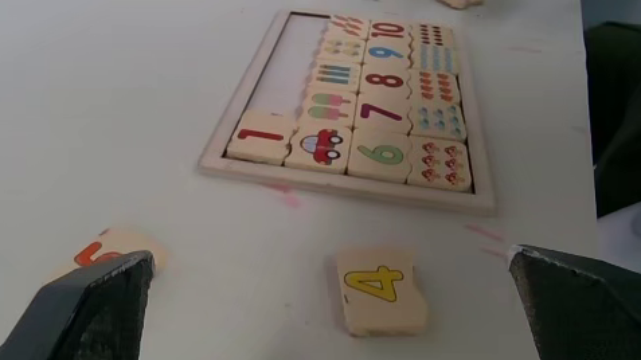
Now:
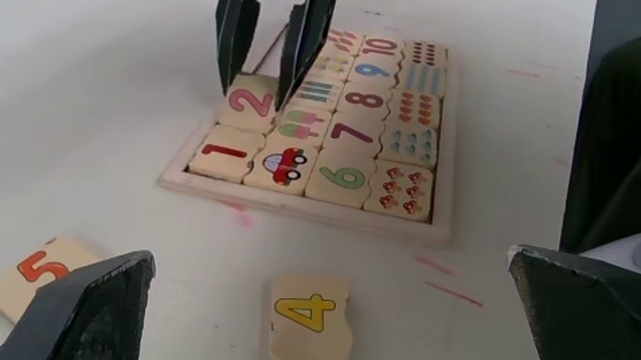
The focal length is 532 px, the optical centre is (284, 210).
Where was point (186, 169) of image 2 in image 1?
[224, 155]
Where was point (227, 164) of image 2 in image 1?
[266, 147]
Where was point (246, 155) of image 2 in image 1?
[282, 137]
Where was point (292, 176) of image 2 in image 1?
[332, 156]
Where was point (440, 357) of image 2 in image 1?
[511, 318]
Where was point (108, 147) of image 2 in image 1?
[137, 137]
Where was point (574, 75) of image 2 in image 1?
[575, 50]
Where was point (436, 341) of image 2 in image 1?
[503, 303]
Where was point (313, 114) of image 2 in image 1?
[339, 96]
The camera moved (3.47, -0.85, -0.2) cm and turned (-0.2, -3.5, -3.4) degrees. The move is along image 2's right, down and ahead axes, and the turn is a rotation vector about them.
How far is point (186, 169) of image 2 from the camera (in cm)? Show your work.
Same point in image 1: (224, 155)
Lens distortion: small
With the camera's turn undone = (224, 155) rotated by (0.2, 3.5, 3.4) degrees = (260, 151)
Shift in x = 260 - 186 = 74 px
Pixels from centre = 260 - 284 = -24 px
Depth = (focal length * move right - pixels from centre * move ahead) / shift = (532 * 3.47 - (-24) * (-0.2)) / 74 = (1846.04 - 4.8) / 74 = 1841.24 / 74 = 24.9 cm
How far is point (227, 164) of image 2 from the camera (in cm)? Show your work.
Same point in image 1: (266, 147)
Lens distortion: small
With the camera's turn undone = (266, 147) rotated by (0.2, 3.5, 3.4) degrees = (302, 145)
Shift in x = 302 - 227 = 75 px
Pixels from centre = 302 - 284 = 18 px
Depth = (focal length * move right - pixels from centre * move ahead) / shift = (532 * 3.47 - 18 * (-0.2)) / 75 = (1846.04 - (-3.6)) / 75 = 1849.64 / 75 = 24.7 cm
